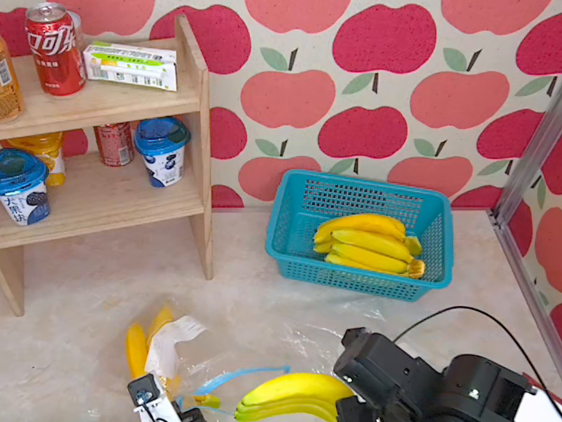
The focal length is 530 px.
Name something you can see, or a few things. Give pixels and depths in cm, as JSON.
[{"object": "teal plastic basket", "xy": [360, 236], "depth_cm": 104.5}, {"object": "banana bunch in basket", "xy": [381, 243], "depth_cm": 104.3}, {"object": "green white box", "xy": [112, 64], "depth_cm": 78.3}, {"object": "small red can", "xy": [115, 143], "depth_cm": 96.2}, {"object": "wooden shelf", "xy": [95, 200], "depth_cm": 97.4}, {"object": "yellow yogurt cup", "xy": [47, 146], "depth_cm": 90.6}]
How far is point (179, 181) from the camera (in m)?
0.981
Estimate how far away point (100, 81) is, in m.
0.806
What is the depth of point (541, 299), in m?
1.131
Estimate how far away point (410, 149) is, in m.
1.149
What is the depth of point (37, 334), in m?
1.029
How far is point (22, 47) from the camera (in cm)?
72.4
